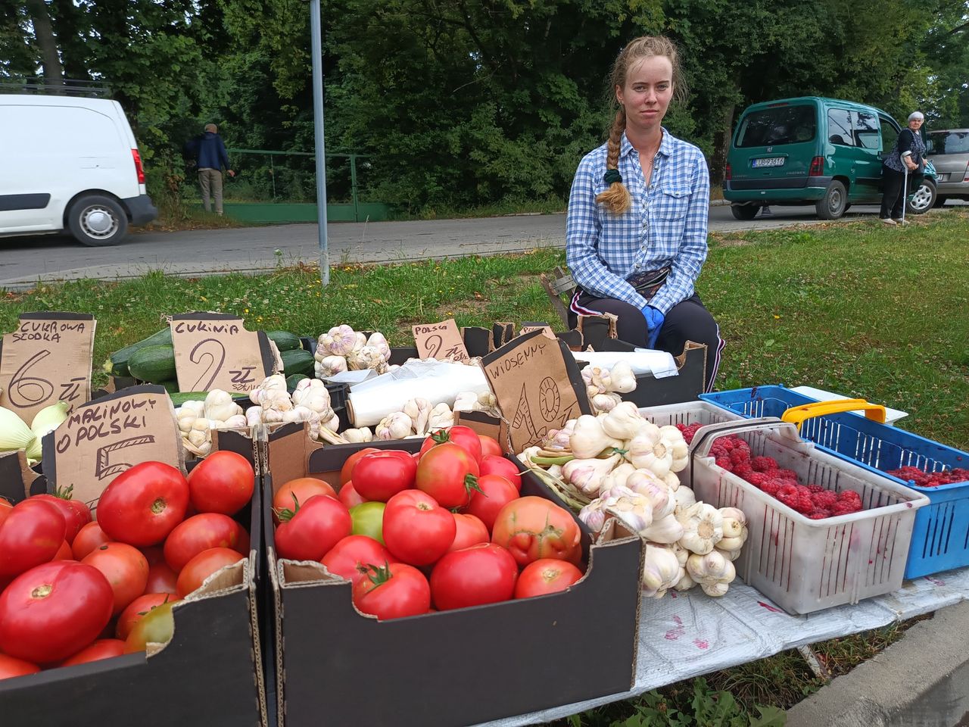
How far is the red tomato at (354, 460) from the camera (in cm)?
170.6
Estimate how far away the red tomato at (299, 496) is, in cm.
154.0
